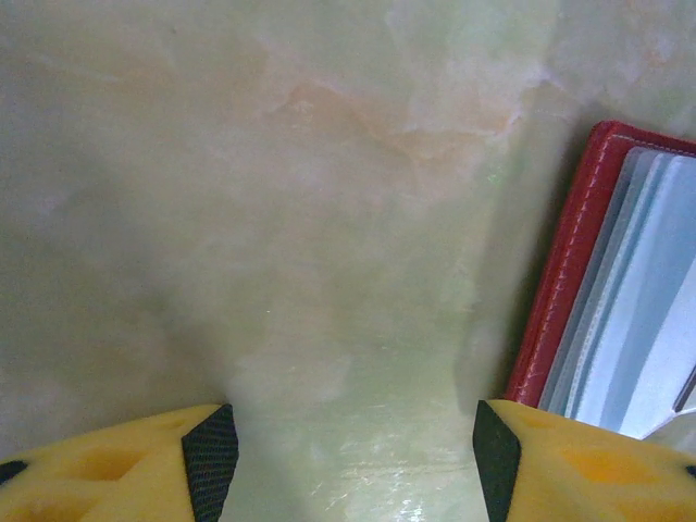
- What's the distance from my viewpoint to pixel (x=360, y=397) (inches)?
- 4 in
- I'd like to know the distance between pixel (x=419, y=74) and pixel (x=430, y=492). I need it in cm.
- 12 cm
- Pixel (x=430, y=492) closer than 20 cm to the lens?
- yes
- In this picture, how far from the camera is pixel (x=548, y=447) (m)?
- 0.07 m
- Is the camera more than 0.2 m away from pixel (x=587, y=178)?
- no
